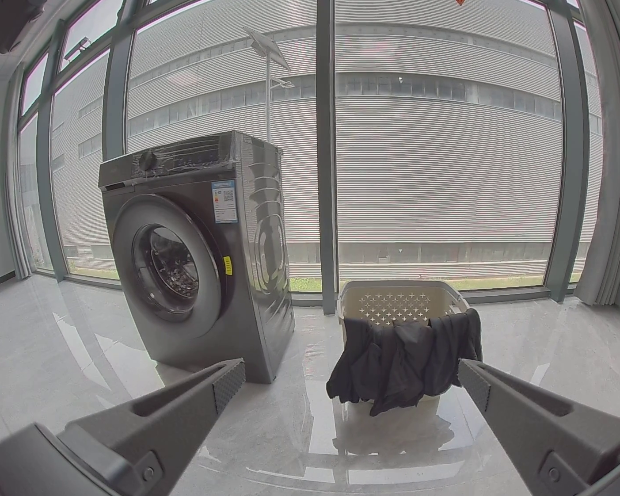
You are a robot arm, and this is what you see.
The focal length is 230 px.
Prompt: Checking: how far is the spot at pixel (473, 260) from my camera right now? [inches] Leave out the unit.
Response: 44.4

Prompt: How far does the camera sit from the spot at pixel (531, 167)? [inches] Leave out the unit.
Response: 35.3

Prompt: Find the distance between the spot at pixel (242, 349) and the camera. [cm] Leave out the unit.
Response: 72.4

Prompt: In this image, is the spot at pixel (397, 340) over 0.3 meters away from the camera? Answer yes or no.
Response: yes

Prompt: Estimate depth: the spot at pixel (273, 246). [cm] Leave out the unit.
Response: 83.1

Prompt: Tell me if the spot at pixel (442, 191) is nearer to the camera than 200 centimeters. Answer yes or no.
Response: yes

